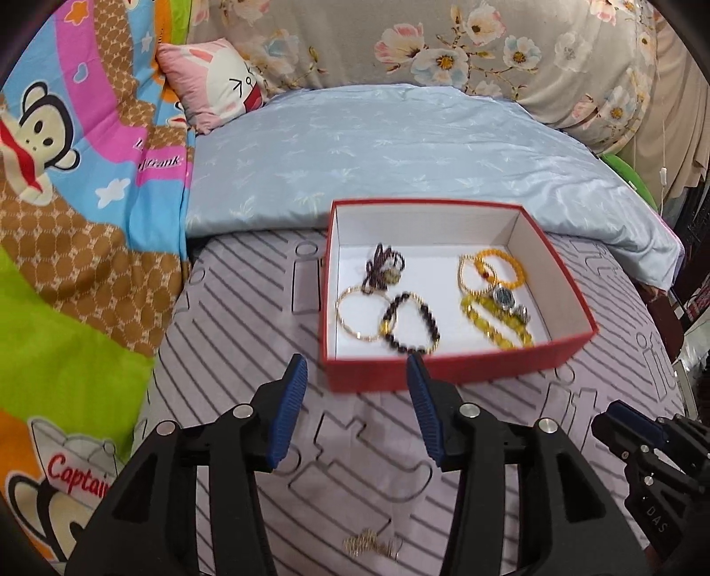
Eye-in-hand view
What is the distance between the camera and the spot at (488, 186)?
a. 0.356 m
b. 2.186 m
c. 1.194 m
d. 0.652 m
a.

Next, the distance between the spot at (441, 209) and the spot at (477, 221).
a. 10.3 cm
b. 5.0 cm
b.

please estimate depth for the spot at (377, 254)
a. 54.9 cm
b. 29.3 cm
b.

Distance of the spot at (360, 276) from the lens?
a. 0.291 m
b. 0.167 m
a.

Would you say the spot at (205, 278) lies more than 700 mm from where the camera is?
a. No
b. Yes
a.

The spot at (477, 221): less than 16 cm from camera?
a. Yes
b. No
b.

